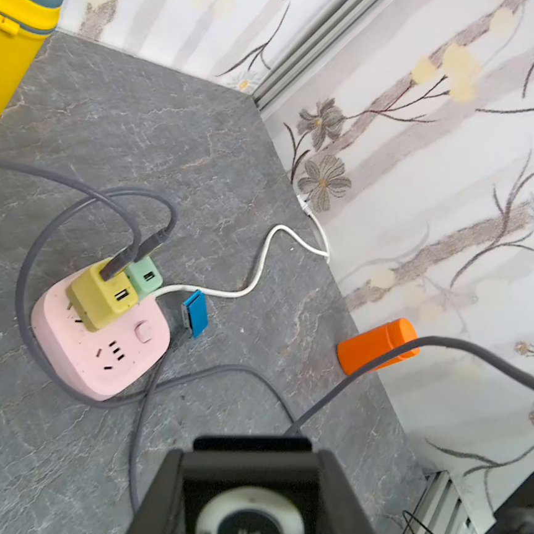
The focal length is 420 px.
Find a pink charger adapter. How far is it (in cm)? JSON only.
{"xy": [98, 360], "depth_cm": 32.6}
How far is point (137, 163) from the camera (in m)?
0.503
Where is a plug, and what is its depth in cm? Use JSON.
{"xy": [102, 298], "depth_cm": 30.6}
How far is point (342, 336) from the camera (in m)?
0.679
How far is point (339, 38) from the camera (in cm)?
78.3
